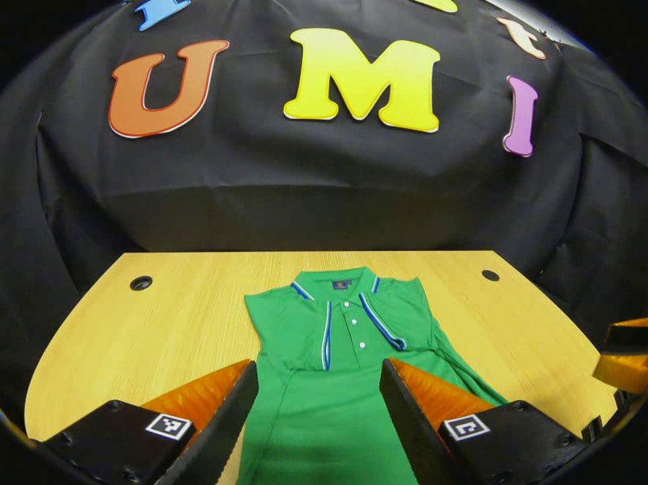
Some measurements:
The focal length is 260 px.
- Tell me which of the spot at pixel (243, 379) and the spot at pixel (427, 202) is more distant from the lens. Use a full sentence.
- In this photo, of the spot at pixel (243, 379) and the spot at pixel (427, 202), the more distant one is the spot at pixel (427, 202).
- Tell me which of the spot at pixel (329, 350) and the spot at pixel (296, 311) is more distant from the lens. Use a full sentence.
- In this photo, of the spot at pixel (329, 350) and the spot at pixel (296, 311), the more distant one is the spot at pixel (296, 311).
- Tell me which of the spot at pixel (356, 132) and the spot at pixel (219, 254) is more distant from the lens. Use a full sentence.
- In this photo, of the spot at pixel (356, 132) and the spot at pixel (219, 254), the more distant one is the spot at pixel (219, 254).
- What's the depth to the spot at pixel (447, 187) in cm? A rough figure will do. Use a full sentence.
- Looking through the camera, the spot at pixel (447, 187) is about 55 centimetres away.
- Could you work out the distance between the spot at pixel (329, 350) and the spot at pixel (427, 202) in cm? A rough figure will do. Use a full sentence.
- The spot at pixel (427, 202) lies at a distance from the spot at pixel (329, 350) of about 44 centimetres.
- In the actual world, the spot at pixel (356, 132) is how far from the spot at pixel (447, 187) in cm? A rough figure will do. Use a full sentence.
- From the spot at pixel (356, 132) to the spot at pixel (447, 187) it is 26 centimetres.
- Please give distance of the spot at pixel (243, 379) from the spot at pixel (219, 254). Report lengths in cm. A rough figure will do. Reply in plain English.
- Straight-line distance, the spot at pixel (243, 379) to the spot at pixel (219, 254): 50 centimetres.
